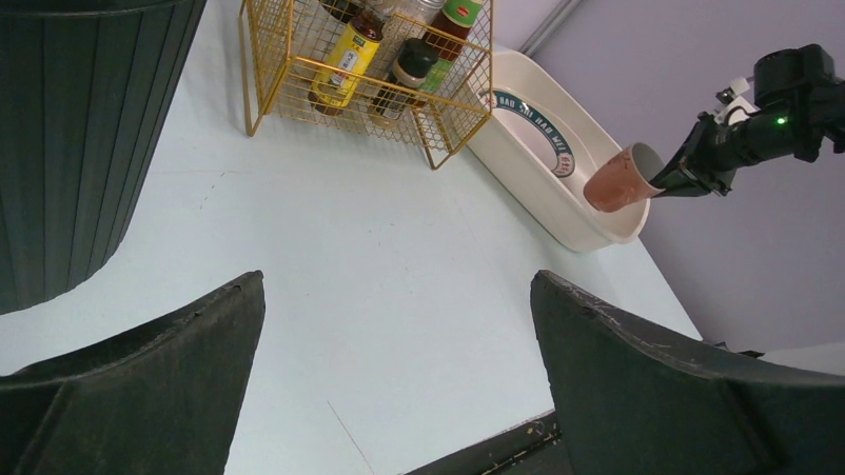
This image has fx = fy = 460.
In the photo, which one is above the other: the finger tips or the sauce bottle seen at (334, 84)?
The sauce bottle seen at (334, 84).
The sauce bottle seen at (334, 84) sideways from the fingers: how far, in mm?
Left by 69 mm.
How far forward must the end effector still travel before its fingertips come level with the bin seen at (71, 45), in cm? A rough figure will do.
6 cm.
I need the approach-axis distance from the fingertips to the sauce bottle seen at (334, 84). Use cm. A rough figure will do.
34 cm.
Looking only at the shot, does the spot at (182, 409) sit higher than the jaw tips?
No.
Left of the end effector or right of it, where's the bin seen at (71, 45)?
Left.
